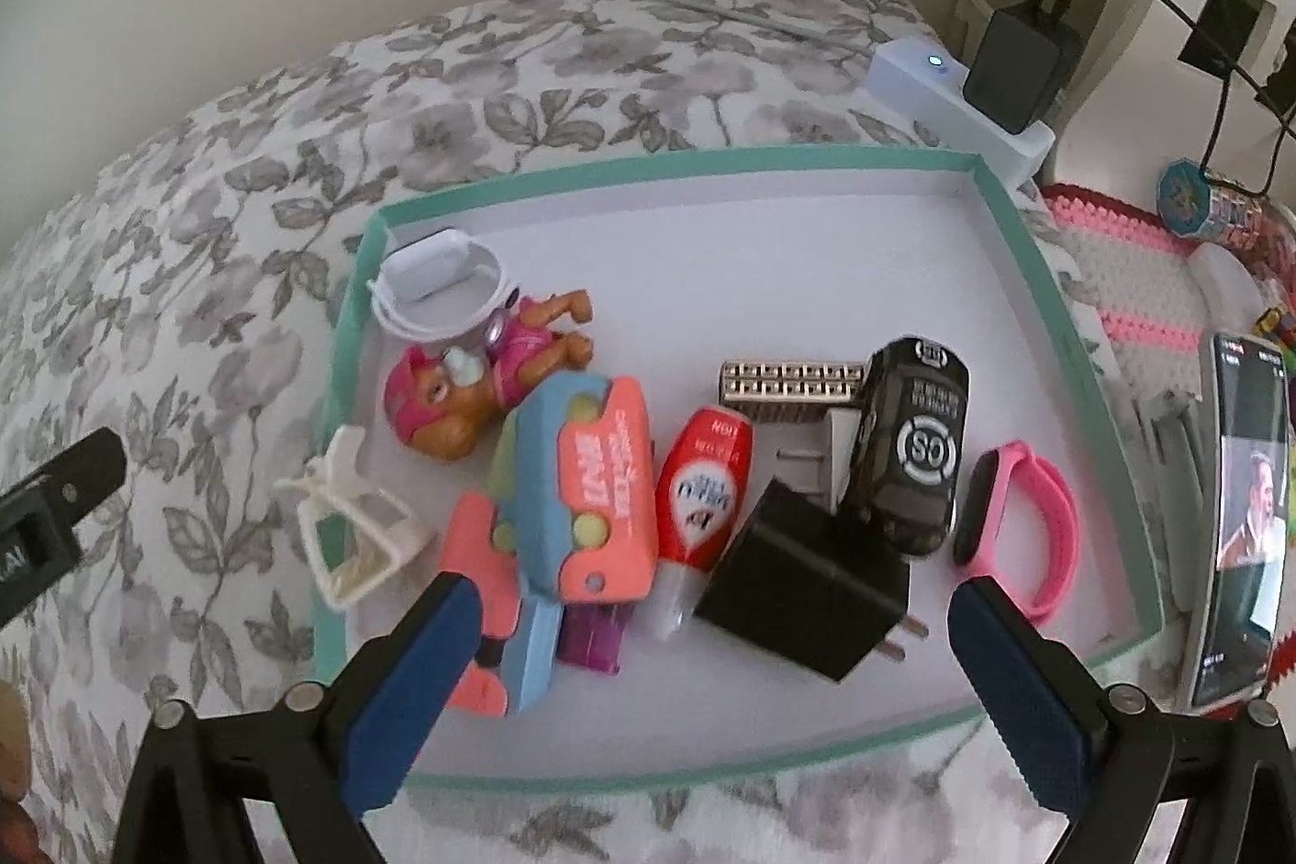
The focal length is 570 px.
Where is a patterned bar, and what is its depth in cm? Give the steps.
Position in the image: (787, 383)
Edge pixels: (791, 361), (791, 422)
Size in the image = 422 − 361 = 61 px
Real size ≈ 2.1 cm
Depth = focal length × real size / size in the image = 570 × 2.1 / 61 = 19.6 cm
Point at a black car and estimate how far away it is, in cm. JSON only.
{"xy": [911, 444], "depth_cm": 14.3}
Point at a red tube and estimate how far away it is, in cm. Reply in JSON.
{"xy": [700, 499], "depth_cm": 17.1}
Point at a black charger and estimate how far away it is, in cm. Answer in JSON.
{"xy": [811, 591], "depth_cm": 14.3}
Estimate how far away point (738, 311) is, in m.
0.22
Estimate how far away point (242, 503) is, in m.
0.19
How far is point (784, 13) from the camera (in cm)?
33.6
